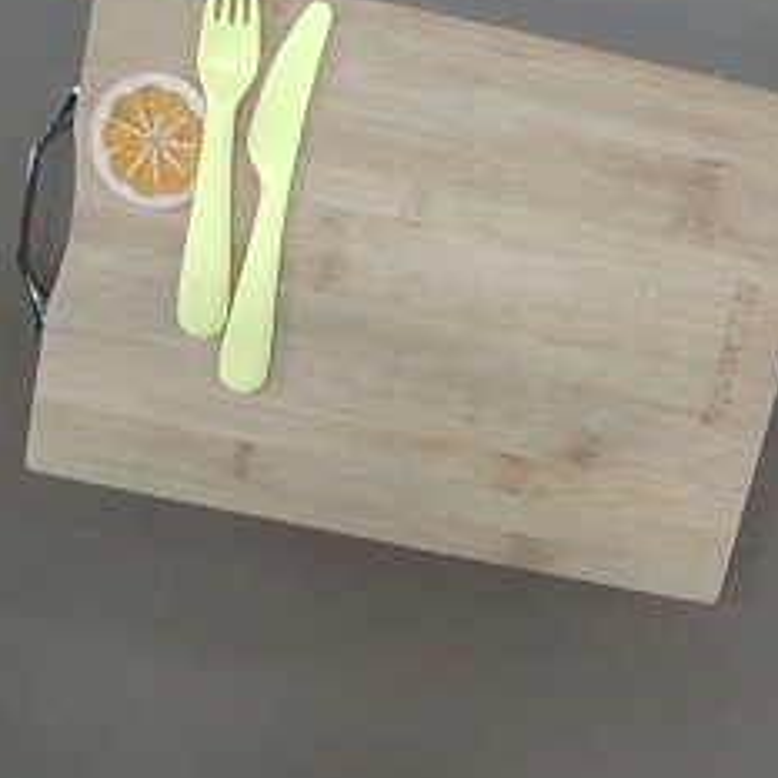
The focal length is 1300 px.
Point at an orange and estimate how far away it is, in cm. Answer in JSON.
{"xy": [151, 115], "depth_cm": 55.0}
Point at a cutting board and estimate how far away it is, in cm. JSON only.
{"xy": [552, 242], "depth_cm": 57.2}
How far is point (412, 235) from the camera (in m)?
0.569
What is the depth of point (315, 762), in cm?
63.7
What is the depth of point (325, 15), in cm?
54.4
